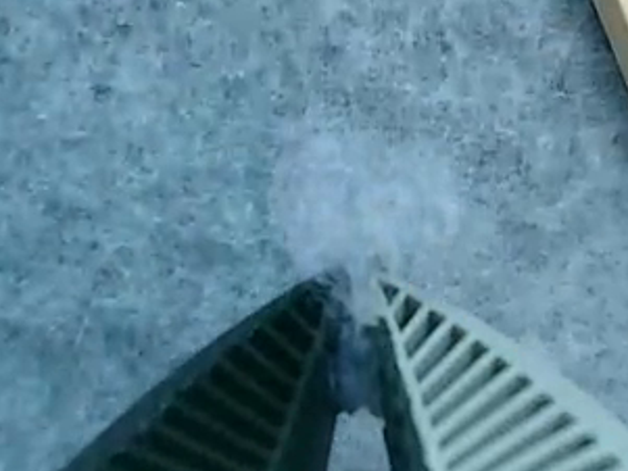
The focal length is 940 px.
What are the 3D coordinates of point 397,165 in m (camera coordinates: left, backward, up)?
(-0.012, -0.132, 0.010)

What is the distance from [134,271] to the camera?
5.15 inches

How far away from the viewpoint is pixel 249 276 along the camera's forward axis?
5.17 inches

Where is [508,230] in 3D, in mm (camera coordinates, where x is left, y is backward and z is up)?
(-27, -132, 1)

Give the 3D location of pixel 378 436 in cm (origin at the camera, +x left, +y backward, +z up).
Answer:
(-0.9, -13.2, -2.7)

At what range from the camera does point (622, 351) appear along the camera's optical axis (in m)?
0.133

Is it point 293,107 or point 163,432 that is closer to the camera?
point 163,432

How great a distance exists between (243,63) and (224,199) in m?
0.019

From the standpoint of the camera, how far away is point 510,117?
0.132m

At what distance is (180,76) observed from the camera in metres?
0.131

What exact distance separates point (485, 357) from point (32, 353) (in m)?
0.061

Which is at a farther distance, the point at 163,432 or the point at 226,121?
the point at 226,121

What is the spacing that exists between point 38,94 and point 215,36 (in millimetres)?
25

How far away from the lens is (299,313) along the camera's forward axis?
0.119 m

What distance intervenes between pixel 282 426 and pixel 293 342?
0.015 m

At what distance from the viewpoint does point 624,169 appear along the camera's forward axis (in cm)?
13.3

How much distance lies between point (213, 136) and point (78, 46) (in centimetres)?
2.2

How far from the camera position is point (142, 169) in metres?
0.131

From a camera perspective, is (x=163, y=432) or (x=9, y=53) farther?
(x=9, y=53)

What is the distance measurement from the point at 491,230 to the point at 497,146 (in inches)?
0.47

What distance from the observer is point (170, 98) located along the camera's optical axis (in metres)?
0.131
